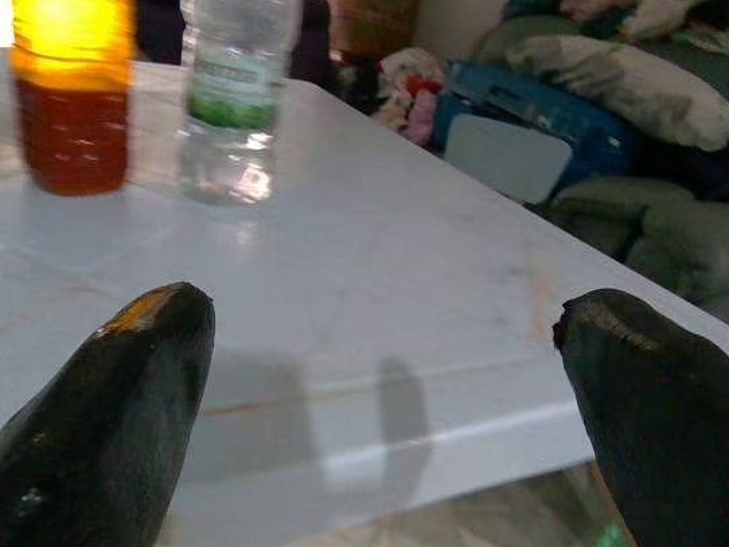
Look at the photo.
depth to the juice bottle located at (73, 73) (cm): 28.2
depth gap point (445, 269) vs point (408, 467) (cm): 12.5
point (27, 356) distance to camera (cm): 18.7
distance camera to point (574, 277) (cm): 34.5
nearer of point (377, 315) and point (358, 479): point (358, 479)
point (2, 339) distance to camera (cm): 19.1
